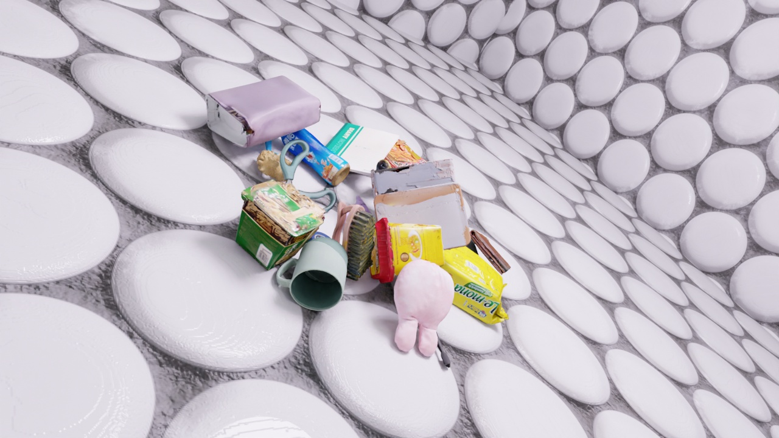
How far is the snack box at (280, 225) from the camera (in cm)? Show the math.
Endpoints: (299, 191), (245, 250)
Real size ≈ 13.3 cm
Size in pixels = sqrt((299 - 245)^2 + (250 - 191)^2) = 80 px
Focal length ≈ 560 px
Distance from the camera = focal length * real size / size in pixels = 560 * 13.3 / 80 = 93.1 cm
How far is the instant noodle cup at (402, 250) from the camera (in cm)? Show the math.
Endpoints: (372, 250), (443, 250)
Real size ≈ 13.1 cm
Size in pixels = 443 - 372 = 71 px
Distance from the camera = focal length * real size / size in pixels = 560 * 13.1 / 71 = 103.3 cm
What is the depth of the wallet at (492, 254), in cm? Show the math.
Endpoints: (471, 229), (506, 272)
Real size ≈ 12.8 cm
Size in pixels = sqrt((506 - 471)^2 + (272 - 229)^2) = 55 px
Distance from the camera = focal length * real size / size in pixels = 560 * 12.8 / 55 = 130.3 cm
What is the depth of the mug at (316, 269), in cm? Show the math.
Endpoints: (293, 299), (344, 249)
Real size ≈ 11.7 cm
Size in pixels = sqrt((344 - 293)^2 + (299 - 249)^2) = 71 px
Distance from the camera = focal length * real size / size in pixels = 560 * 11.7 / 71 = 92.3 cm
